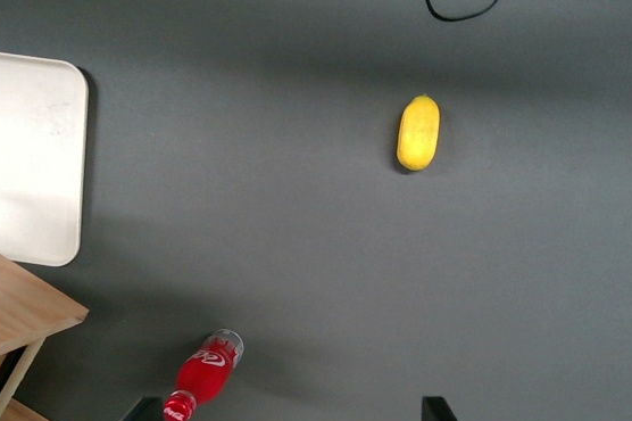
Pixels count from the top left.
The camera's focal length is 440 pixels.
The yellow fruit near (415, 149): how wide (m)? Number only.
0.044
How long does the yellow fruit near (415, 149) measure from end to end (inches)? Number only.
3.6
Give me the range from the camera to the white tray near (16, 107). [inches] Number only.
22.6
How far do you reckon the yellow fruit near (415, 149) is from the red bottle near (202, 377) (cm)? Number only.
35.9
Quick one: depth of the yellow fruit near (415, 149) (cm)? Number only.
52.2
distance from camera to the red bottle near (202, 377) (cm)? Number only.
48.3
